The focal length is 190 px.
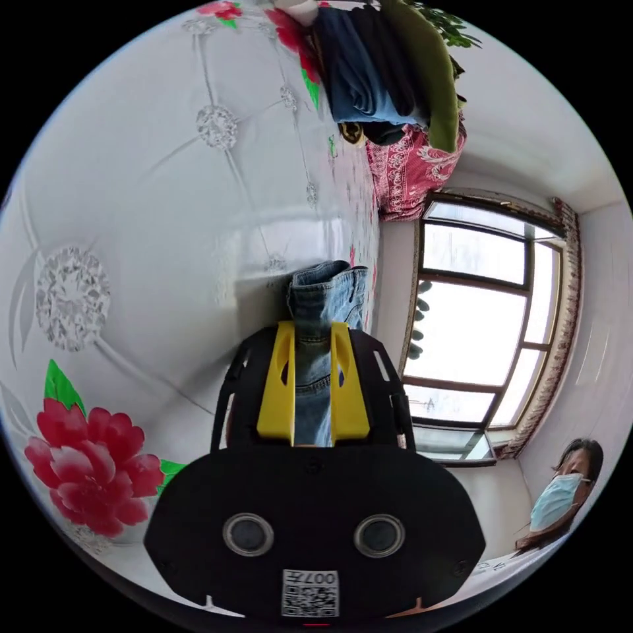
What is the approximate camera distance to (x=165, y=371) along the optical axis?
67mm

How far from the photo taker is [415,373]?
203.2cm

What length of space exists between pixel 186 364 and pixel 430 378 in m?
2.465

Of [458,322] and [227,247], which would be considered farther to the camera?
[458,322]

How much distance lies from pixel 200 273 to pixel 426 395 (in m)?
2.610

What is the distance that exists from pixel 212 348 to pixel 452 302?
2.189 metres

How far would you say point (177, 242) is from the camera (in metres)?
0.066

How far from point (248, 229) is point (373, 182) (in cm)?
121.5

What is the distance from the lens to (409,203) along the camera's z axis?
46.18 inches

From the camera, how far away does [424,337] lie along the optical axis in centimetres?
190.3

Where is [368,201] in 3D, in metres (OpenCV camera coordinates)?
(0.226, -0.548, 0.736)

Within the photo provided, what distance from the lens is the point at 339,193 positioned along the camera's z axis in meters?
0.292

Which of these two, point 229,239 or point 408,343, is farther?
point 408,343

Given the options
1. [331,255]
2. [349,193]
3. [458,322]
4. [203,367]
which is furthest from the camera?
[458,322]

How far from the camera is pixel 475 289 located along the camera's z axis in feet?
5.042

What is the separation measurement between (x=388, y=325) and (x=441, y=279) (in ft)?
2.486

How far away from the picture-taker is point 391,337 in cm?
173.2

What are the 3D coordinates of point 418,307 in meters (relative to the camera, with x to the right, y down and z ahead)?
(1.083, -0.140, 1.855)

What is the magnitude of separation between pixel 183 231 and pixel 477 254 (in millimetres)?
2229

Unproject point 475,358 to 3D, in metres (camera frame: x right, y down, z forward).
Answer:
(1.823, 0.444, 1.682)

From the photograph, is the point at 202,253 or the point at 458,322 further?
the point at 458,322

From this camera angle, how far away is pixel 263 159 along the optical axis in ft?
0.342

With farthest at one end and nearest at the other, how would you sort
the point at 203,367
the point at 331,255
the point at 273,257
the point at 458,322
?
the point at 458,322 > the point at 331,255 > the point at 273,257 > the point at 203,367
